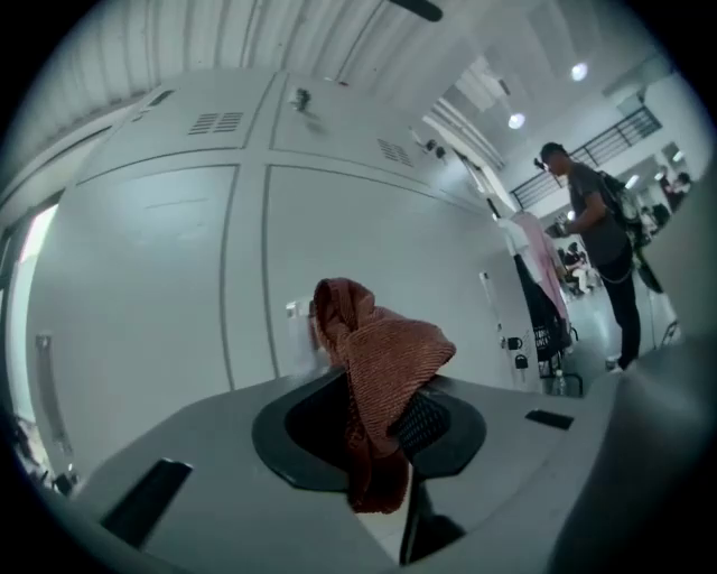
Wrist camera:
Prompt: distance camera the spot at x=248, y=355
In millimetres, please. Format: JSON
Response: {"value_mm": 95}

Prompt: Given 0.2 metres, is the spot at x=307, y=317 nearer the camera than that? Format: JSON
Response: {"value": true}

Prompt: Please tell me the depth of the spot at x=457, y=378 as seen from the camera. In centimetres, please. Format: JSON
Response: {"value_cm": 16.9}

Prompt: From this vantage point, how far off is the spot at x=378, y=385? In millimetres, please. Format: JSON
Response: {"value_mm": 71}

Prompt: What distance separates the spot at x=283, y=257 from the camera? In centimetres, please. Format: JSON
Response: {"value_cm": 12.5}

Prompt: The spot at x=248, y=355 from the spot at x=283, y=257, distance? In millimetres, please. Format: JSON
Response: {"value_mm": 76}

